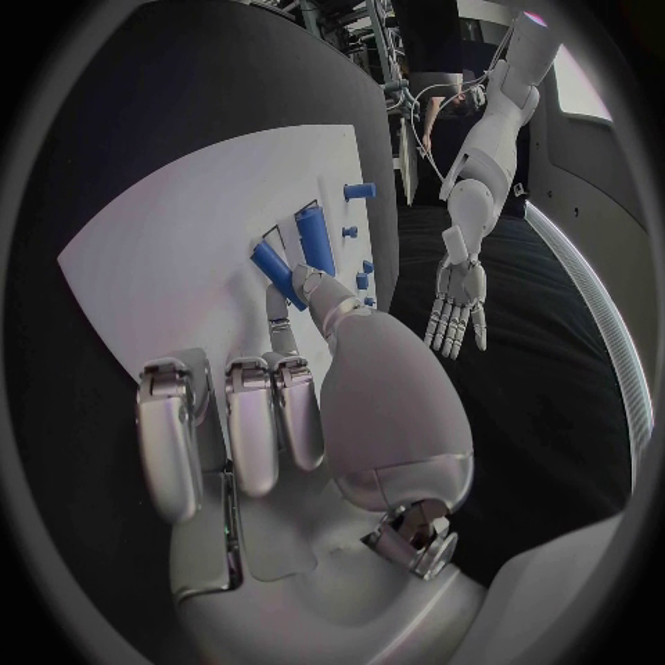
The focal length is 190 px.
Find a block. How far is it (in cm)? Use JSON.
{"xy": [313, 233], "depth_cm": 15.5}
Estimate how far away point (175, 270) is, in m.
0.087
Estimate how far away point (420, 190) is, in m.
2.152
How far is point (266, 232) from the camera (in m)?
0.133
